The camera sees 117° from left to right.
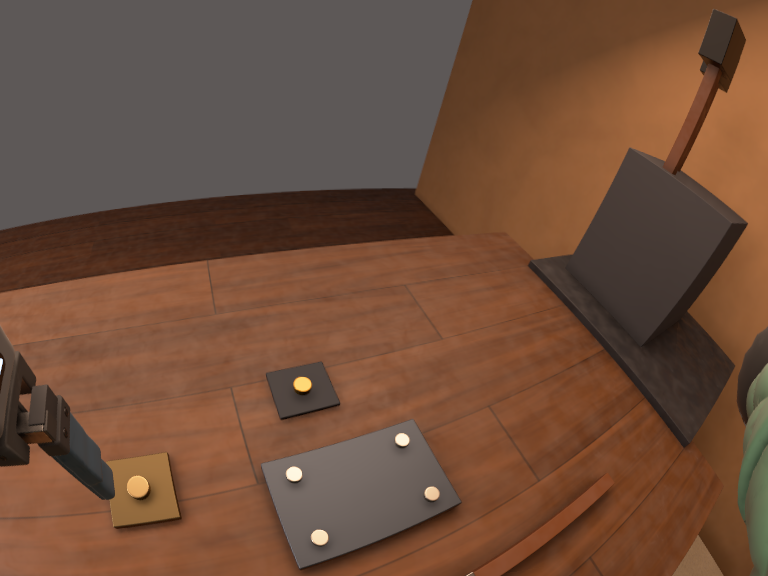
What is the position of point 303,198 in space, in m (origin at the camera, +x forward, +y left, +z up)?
(2.445, 0.544, 0.605)

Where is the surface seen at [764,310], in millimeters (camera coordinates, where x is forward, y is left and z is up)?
(873, -1408, -83)

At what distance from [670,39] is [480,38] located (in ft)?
4.041

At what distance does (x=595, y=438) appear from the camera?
1.818 ft

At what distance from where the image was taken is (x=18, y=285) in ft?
4.238

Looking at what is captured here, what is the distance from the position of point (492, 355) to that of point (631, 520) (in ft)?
1.304

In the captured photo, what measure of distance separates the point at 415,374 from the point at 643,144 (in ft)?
4.756

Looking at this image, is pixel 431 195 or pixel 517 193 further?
pixel 431 195

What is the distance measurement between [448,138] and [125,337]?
235.1 centimetres

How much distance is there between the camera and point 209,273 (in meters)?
0.654

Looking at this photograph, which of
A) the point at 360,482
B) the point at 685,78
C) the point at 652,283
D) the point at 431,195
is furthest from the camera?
the point at 431,195

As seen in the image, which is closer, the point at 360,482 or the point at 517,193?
the point at 360,482

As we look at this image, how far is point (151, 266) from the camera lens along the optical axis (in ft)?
5.418

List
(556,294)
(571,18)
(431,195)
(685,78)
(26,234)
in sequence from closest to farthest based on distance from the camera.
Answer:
1. (556,294)
2. (685,78)
3. (571,18)
4. (26,234)
5. (431,195)

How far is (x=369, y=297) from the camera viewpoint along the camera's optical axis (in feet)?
2.314

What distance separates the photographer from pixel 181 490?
1.195ft

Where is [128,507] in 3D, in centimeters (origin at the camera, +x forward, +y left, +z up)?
(31.6, 30.1, -25.9)

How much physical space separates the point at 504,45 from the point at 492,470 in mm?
2186

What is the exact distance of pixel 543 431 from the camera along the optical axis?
0.550 meters

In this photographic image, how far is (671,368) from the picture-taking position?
716 mm

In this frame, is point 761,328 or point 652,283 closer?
point 652,283

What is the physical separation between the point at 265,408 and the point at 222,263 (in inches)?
12.94

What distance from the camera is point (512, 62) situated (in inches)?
69.70
